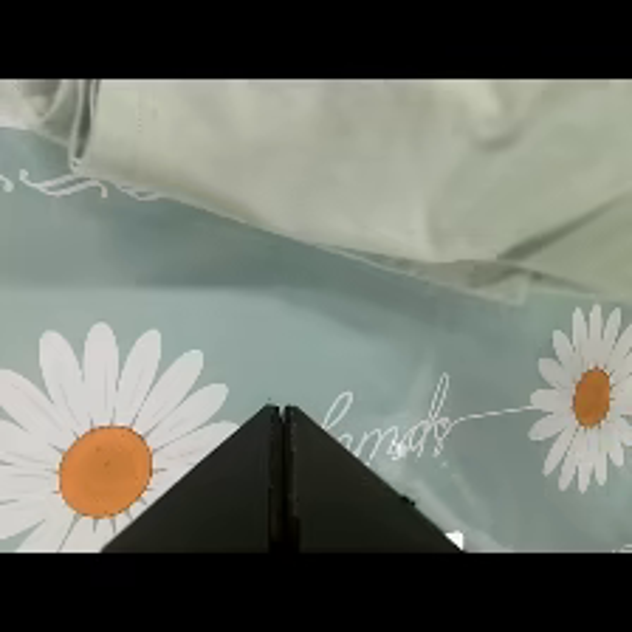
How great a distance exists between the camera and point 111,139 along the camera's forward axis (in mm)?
260

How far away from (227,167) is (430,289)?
0.421ft

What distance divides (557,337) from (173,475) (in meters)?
0.249

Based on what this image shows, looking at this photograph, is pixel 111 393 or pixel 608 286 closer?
pixel 111 393

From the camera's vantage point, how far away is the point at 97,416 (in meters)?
0.268

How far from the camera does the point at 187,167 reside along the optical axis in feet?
0.910

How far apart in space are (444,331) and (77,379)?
0.192 m

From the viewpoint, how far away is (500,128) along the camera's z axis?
364 millimetres

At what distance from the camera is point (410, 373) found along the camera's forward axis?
35.1 centimetres

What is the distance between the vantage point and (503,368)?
1.273 feet

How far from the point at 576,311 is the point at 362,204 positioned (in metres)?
0.175

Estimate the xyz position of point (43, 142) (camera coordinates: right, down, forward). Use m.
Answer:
(-0.092, -0.068, 0.248)

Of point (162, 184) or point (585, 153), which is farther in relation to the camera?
point (585, 153)

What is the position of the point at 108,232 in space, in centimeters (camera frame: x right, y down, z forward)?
(-7.2, -3.7, 26.4)

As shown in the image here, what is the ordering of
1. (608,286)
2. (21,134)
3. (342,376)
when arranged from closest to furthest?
(21,134) → (342,376) → (608,286)

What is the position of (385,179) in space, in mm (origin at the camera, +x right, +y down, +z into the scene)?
(44, -72, 331)

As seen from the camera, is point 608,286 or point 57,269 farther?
point 608,286

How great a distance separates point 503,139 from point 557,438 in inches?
7.28

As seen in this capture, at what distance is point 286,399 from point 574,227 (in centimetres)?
21.6

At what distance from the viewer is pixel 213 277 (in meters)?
0.289

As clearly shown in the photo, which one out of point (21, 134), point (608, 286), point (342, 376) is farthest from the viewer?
point (608, 286)

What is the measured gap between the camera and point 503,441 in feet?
1.290

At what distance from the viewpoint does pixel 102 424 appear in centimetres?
27.0
